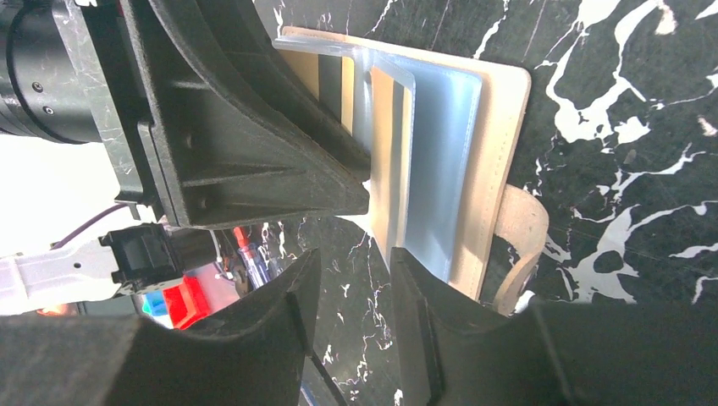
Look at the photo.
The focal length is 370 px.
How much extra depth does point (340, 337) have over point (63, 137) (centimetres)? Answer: about 14.8cm
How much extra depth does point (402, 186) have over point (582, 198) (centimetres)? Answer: about 4.2cm
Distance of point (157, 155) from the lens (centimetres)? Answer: about 13.4cm
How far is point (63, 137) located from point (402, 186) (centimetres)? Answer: about 14.3cm
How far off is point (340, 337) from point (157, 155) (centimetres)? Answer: about 21.5cm
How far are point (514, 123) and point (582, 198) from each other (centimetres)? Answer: about 3.2cm
